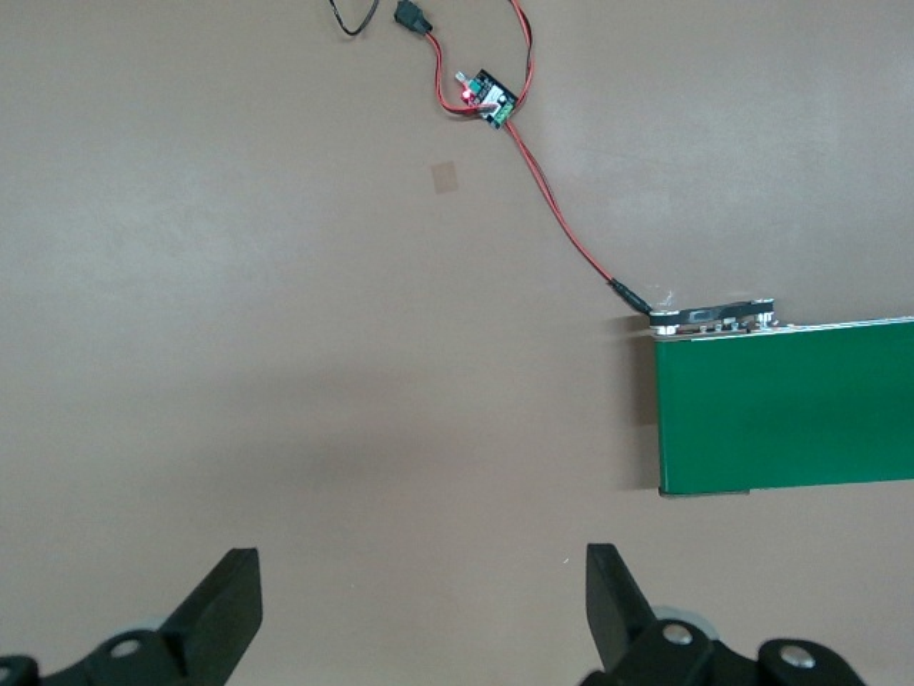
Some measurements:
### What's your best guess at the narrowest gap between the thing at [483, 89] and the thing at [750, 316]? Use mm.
Roughly 231 millimetres.

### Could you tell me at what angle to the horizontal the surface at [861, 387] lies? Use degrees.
Roughly 2°.

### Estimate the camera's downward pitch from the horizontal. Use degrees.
Roughly 81°.

